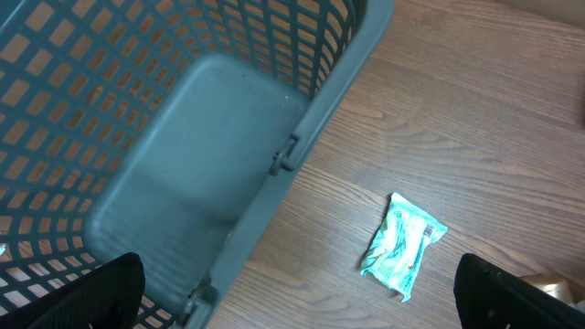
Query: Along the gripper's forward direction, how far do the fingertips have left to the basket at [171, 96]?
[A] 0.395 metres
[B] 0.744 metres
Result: A
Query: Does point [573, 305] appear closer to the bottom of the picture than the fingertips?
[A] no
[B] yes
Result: B
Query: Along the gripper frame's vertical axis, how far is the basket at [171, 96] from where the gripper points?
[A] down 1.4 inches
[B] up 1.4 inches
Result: A
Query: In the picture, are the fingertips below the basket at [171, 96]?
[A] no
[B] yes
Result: B
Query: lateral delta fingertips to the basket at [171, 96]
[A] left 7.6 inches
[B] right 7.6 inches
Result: A
